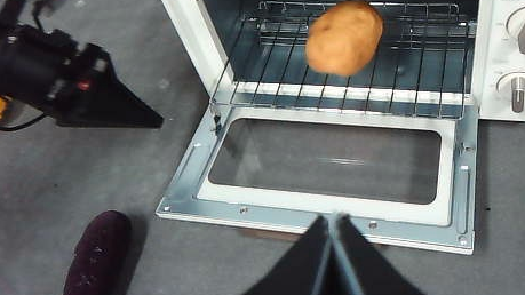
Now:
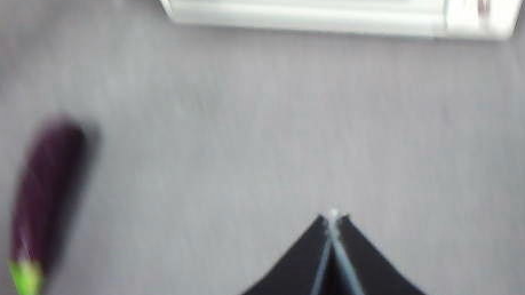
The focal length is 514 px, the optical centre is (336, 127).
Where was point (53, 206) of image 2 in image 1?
out of view
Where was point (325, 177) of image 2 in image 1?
hidden
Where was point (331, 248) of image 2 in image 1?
on the gripper
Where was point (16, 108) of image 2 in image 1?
[66, 199]
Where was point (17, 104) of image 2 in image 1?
[67, 196]
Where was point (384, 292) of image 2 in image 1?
on the gripper
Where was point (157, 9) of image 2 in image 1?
[200, 100]
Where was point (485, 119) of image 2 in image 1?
out of view
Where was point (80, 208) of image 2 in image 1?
out of view
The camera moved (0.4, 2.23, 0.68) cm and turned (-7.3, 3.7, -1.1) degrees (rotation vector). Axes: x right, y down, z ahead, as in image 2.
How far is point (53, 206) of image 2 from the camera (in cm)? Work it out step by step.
Match in image 1: out of view, so can't triangulate
Depth ≈ 44.7 cm
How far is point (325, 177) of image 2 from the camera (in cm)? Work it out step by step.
Match in image 1: hidden, so can't triangulate
Depth ≈ 47.8 cm
